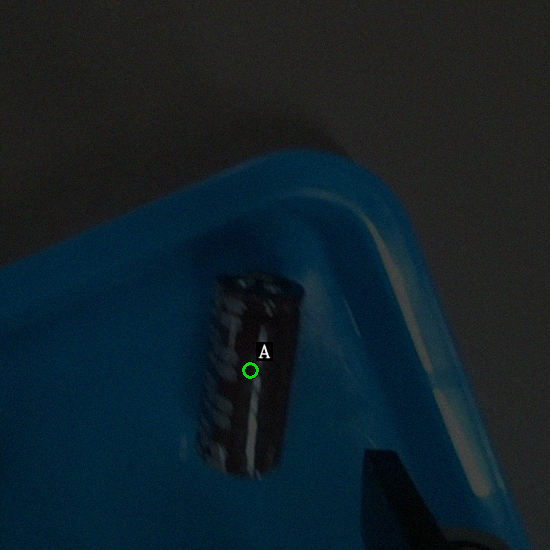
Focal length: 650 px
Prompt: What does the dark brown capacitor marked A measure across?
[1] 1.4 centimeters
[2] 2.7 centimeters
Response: 2

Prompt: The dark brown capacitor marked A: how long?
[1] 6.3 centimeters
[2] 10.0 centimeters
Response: 1

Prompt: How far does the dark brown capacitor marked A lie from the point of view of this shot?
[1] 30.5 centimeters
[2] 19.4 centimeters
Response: 2

